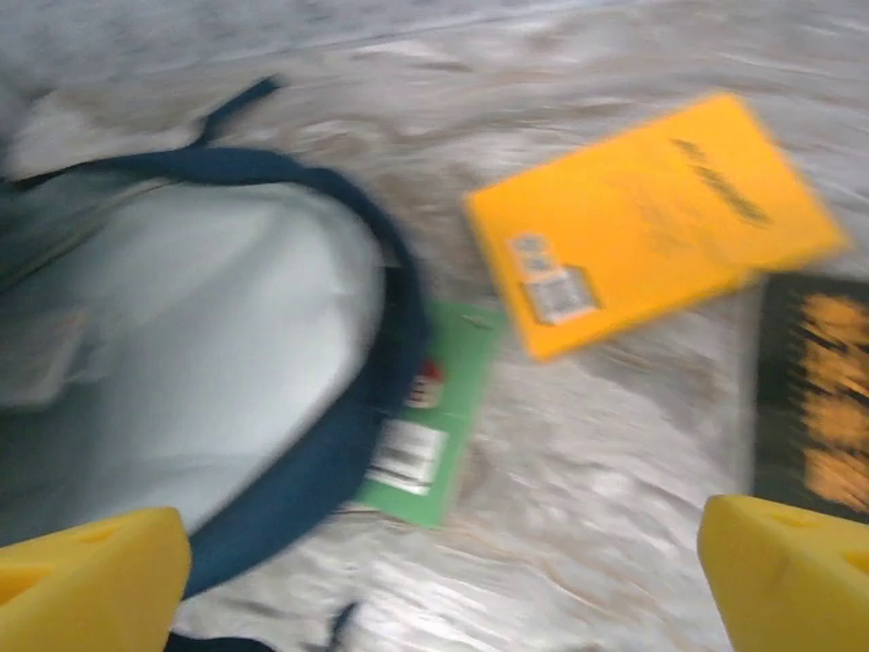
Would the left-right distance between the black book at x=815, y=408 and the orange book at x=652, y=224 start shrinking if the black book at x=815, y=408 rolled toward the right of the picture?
No.

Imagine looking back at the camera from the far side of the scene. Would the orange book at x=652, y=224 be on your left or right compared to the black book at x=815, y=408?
Right.

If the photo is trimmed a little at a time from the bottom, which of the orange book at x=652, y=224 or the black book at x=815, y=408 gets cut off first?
The black book.

